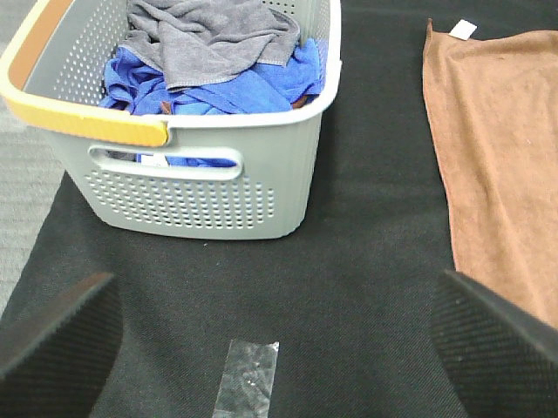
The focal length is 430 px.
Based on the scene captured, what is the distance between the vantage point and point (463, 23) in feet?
2.283

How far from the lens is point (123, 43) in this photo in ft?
1.701

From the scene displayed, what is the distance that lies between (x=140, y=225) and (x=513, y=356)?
405 millimetres

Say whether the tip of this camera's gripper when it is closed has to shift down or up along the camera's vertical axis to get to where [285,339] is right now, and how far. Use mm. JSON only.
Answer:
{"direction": "down", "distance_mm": 106}

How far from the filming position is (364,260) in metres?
0.447

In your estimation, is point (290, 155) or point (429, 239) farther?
point (429, 239)

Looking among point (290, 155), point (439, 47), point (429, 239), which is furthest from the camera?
point (439, 47)

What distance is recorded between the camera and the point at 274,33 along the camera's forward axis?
57.9 cm

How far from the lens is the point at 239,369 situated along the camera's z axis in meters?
0.383

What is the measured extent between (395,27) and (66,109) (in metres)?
0.558

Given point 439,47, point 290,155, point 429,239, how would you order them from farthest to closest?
point 439,47 → point 429,239 → point 290,155

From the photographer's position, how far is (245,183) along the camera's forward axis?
1.204 ft

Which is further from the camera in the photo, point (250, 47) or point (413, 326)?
point (250, 47)

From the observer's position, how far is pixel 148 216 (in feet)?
1.390

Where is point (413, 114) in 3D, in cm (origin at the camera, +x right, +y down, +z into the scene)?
(18.3, -10.1, 57.8)

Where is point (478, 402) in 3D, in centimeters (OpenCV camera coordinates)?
(4.6, 4.9, 10.0)

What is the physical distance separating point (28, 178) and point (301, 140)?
1.405 metres

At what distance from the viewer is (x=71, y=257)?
0.449 meters

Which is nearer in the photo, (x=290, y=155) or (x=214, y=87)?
(x=290, y=155)

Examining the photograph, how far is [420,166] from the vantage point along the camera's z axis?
1.717 ft

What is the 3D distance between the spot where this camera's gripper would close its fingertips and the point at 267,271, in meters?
0.323

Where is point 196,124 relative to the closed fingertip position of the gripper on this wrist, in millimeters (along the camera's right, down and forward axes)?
(-56, -78, 178)

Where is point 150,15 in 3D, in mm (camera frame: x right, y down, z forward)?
(-165, -227, 564)

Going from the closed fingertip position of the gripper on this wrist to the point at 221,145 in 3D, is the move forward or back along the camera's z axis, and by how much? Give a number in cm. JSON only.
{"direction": "forward", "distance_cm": 20.1}

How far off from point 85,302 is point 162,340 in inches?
12.86

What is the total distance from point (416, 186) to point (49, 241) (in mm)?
411

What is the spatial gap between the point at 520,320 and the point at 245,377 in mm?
329
